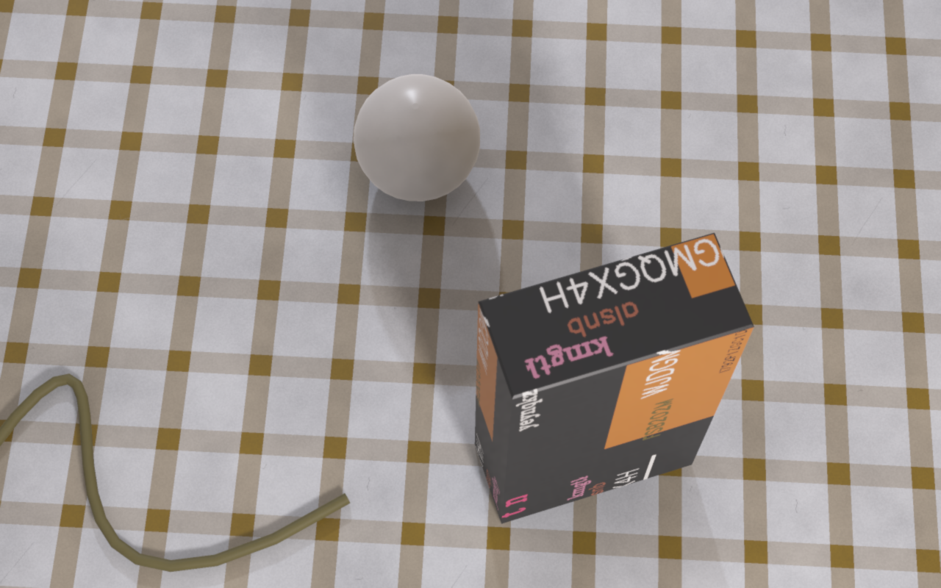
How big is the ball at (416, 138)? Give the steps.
Actual size ≈ 5.5 cm
Edges: (416, 74), (416, 201)
Size in pixels = 201 - 74 = 127 px
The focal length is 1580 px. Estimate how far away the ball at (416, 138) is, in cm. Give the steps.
Distance from the camera = focal length × actual size / size in pixels = 1580 × 5.5 / 127 = 68.4 cm
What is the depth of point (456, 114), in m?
0.689
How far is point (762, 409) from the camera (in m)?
0.689
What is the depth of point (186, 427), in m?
0.685
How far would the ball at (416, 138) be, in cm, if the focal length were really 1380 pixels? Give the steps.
Distance from the camera = focal length × actual size / size in pixels = 1380 × 5.5 / 127 = 59.8 cm
